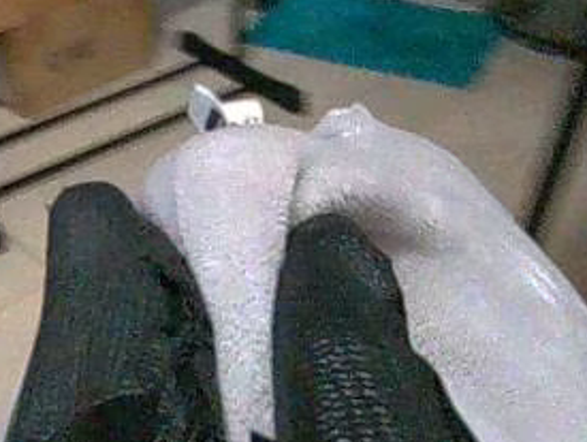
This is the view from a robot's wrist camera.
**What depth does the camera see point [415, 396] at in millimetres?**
67 mm

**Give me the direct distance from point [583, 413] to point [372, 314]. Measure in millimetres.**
45 mm

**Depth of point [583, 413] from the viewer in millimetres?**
107 mm

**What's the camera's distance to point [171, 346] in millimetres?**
68 mm

